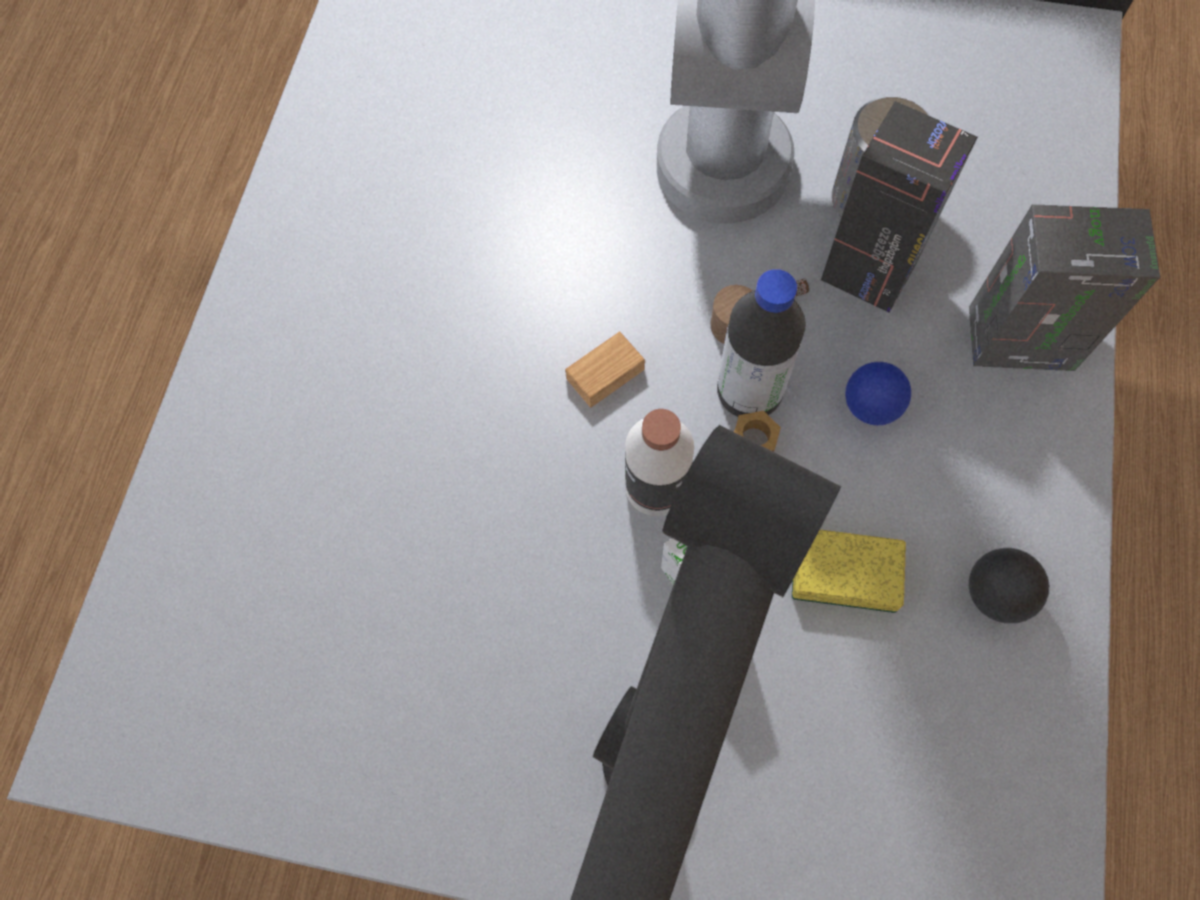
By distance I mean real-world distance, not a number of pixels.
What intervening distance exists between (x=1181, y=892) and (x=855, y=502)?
1.070m

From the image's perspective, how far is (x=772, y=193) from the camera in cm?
98.9

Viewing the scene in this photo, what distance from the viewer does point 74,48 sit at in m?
2.167

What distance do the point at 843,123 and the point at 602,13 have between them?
28.9cm

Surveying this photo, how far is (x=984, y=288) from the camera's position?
928mm

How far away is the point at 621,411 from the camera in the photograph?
941 millimetres

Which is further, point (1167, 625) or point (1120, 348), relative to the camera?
point (1120, 348)

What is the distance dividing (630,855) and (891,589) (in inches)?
19.13

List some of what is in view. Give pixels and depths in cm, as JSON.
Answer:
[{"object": "ball", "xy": [1009, 585], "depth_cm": 81.2}, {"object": "bottle", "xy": [656, 461], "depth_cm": 80.4}]

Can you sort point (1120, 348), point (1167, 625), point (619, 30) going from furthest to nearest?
point (1120, 348) > point (1167, 625) > point (619, 30)

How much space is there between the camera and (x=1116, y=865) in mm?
1534

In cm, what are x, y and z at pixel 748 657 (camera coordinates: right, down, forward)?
(6.1, 8.5, 42.3)

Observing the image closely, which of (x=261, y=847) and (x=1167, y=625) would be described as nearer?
(x=261, y=847)

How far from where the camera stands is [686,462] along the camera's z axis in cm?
81.6

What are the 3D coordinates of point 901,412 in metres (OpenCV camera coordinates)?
(0.262, -0.033, 0.895)

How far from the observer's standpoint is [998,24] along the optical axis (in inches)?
43.22

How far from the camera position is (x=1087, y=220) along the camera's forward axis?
81.2 centimetres

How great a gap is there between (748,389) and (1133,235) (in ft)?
1.054
